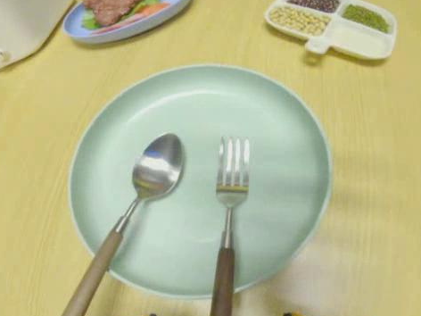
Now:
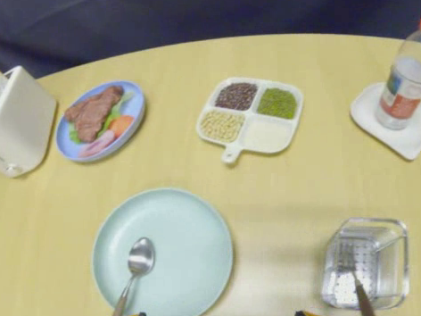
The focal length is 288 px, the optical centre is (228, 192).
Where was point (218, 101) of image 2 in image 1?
[292, 1]
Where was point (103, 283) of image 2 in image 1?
[84, 207]
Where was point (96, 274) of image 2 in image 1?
[74, 190]
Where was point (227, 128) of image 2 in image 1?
[306, 23]
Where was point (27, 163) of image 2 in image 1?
[19, 50]
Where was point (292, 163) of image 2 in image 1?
[390, 79]
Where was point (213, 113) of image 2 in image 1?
[287, 9]
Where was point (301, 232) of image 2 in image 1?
[413, 162]
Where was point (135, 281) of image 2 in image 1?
[140, 207]
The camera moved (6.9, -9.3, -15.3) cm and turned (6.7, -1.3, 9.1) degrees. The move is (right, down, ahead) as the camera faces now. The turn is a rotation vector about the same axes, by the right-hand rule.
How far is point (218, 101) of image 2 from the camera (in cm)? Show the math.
Match in image 1: (292, 1)
Lens distortion: too large to triangulate
Depth ≈ 49.3 cm
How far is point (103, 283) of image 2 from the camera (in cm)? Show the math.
Match in image 1: (84, 207)
Lens distortion: too large to triangulate
Depth ≈ 35.9 cm
